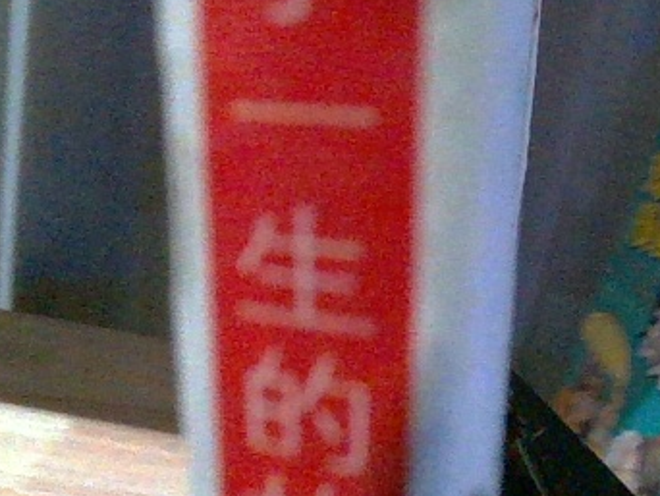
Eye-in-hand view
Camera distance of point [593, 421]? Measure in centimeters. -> 44.4
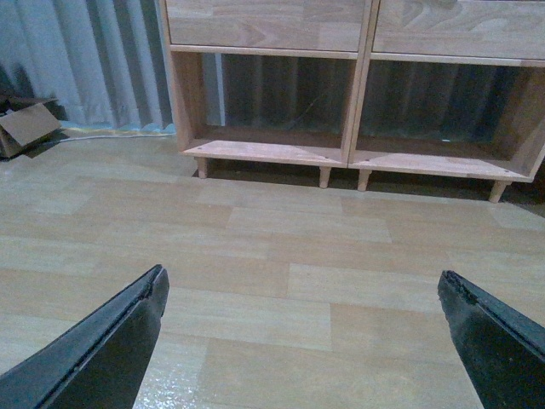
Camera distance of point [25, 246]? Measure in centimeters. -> 90.8
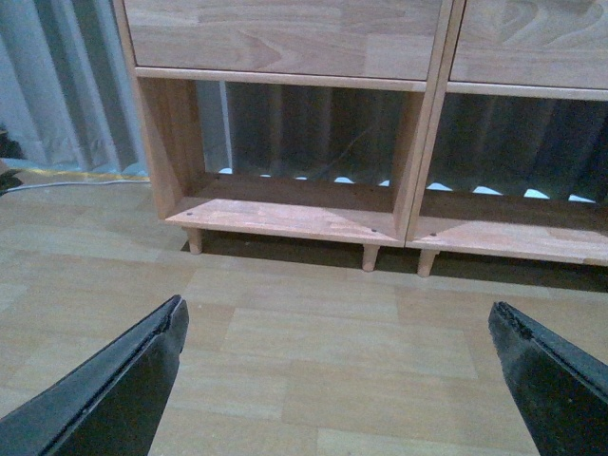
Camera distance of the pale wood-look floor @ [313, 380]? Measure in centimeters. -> 68.6
